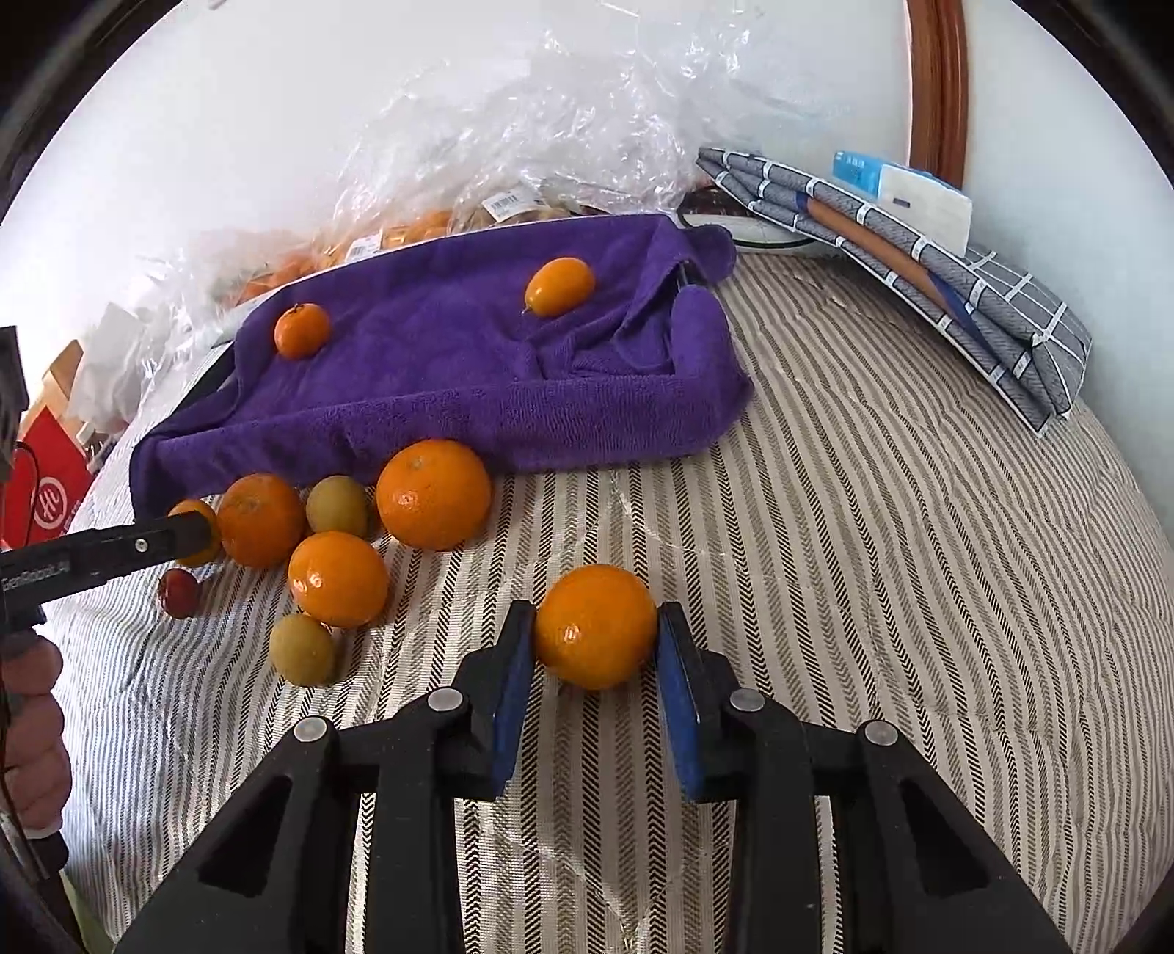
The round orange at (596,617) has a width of 29 mm.
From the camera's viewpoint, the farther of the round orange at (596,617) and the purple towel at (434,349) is the purple towel.
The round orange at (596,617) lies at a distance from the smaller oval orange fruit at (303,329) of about 280 mm.
